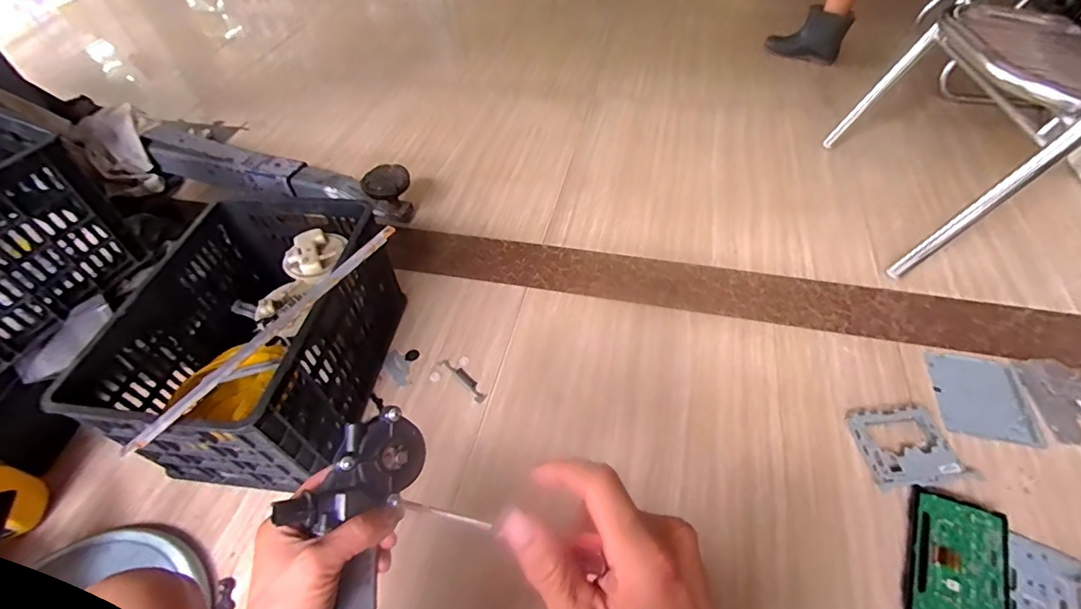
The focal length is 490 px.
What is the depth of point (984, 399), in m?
0.926
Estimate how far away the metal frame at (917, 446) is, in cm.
85.2
